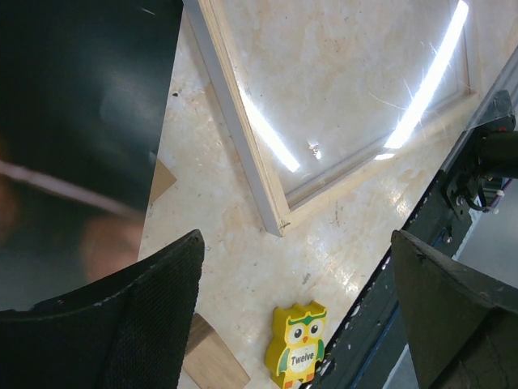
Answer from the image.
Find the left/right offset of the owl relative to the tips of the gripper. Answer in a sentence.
The lateral shift required before the jaws line up with the owl is 0.2cm left.

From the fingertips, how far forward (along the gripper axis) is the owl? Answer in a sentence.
The forward offset of the owl from the gripper's fingertips along the gripper's pointing direction is 1.2cm.

